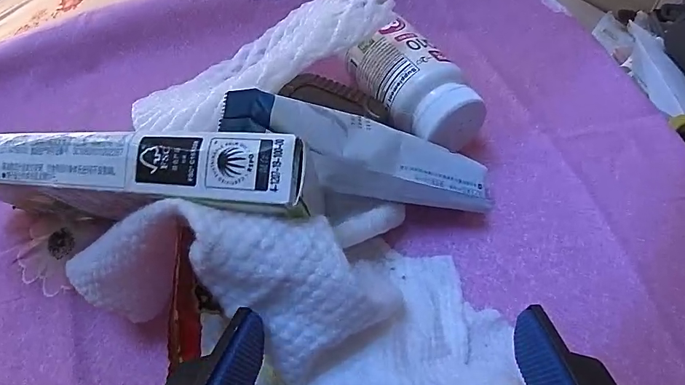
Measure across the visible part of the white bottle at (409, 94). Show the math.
Real size ~ 4.1 cm
Endpoints: (390, 114), (447, 57)
Apparent size = sqrt((447 - 390)**2 + (114 - 57)**2) = 81 px
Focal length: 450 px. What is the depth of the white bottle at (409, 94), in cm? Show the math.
Depth = focal length * real size / apparent size = 450 * 4.1 / 81 = 22.8 cm
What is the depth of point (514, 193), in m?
0.23
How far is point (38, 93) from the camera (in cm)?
22.8
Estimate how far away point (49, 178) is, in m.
0.11
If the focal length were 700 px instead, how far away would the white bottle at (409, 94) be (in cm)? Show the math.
Depth = focal length * real size / apparent size = 700 * 4.1 / 81 = 35.4 cm
